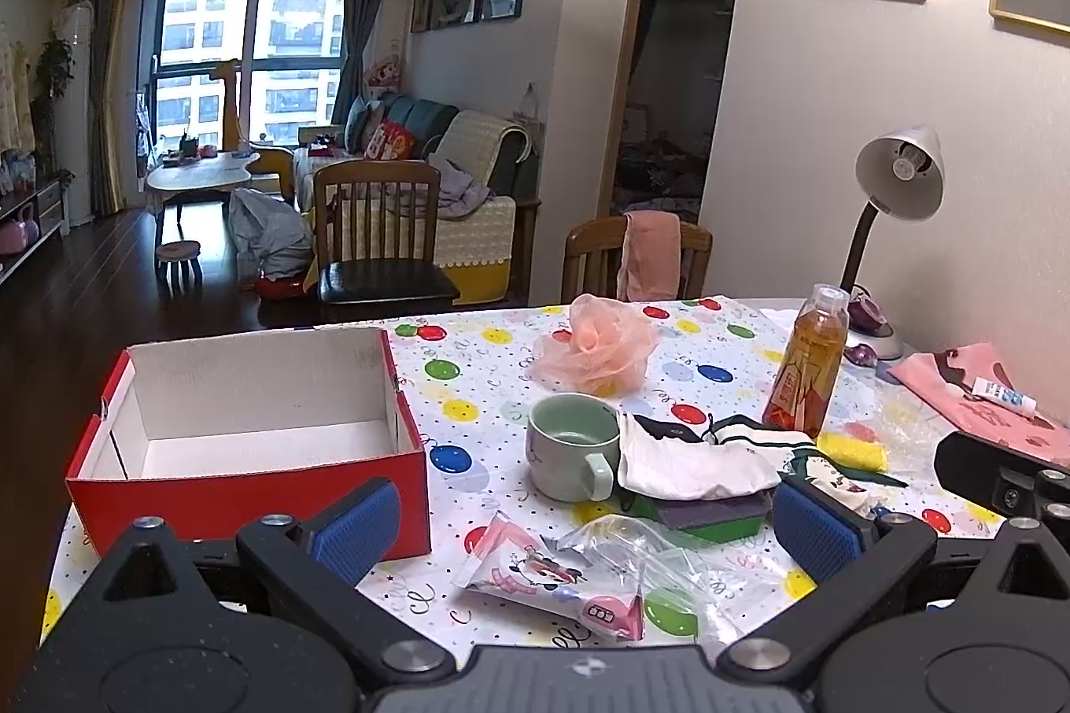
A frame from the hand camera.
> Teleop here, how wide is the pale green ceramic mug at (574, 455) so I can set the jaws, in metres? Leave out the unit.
0.081
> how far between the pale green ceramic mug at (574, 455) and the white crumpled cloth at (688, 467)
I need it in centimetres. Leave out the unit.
11.1
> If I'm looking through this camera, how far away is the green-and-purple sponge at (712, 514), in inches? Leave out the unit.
18.8
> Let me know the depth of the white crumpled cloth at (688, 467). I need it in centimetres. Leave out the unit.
51.9
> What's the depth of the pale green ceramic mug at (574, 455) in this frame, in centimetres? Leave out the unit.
47.9
